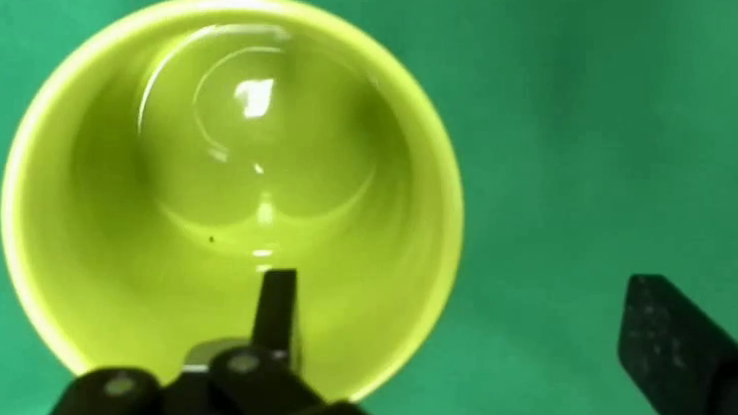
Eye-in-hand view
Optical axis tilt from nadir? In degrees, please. 16 deg.
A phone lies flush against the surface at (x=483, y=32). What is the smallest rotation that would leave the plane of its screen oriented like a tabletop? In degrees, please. 0 deg.
